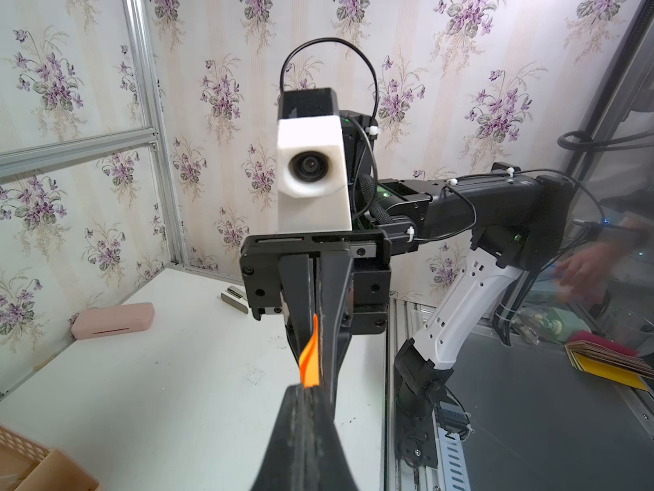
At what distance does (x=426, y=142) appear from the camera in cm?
66.9

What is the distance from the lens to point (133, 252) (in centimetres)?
77.6

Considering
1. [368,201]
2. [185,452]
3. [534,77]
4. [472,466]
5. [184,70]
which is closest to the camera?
[368,201]

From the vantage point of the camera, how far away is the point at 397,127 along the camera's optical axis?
0.668 metres

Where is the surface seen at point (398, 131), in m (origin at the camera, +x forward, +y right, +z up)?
(0.671, 0.168, 0.257)

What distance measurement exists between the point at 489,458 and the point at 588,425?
251 millimetres

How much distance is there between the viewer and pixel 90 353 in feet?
1.897

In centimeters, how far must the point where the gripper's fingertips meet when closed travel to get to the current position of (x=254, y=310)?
12.4

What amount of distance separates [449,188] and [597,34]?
51.1cm

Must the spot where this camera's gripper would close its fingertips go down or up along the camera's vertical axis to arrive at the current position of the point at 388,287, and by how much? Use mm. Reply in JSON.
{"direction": "up", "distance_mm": 24}

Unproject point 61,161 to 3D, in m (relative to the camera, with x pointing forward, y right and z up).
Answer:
(0.537, -0.559, 0.165)

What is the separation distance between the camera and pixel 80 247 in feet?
2.037

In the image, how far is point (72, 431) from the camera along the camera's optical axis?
1.488 feet

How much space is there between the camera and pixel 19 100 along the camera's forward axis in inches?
18.44

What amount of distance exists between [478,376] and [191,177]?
3.008ft

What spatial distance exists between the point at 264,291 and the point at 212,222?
76.8 centimetres

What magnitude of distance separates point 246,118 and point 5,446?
2.478 ft

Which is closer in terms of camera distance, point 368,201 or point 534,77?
point 368,201

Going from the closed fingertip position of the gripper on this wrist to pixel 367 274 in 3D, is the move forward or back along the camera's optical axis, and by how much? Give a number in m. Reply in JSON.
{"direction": "forward", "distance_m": 0.086}

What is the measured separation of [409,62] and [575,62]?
30.2 cm

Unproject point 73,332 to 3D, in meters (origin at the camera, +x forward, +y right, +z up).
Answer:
(0.596, -0.587, -0.188)

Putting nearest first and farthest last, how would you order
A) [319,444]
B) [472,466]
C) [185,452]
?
[319,444], [185,452], [472,466]

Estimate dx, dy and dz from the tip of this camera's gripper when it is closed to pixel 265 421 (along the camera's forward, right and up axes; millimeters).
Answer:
(418, -110, -260)

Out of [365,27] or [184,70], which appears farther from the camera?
[184,70]

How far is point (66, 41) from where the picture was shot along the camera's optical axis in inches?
20.73

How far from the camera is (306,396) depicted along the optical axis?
87 mm

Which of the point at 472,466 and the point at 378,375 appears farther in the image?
the point at 378,375
